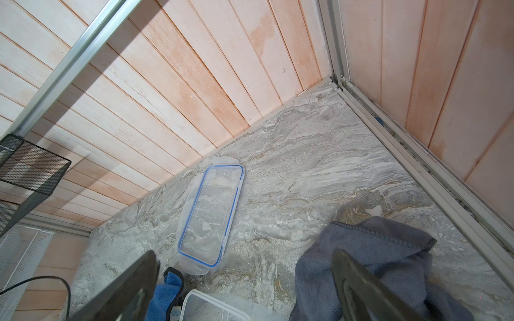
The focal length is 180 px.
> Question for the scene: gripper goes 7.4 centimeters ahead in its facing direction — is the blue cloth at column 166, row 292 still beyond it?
yes
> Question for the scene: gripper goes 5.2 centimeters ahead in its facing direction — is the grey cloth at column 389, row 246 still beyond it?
yes
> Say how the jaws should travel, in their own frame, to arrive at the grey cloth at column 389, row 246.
right 16.2 centimeters, down 8.7 centimeters and forward 7.9 centimeters
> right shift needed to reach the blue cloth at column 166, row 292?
no
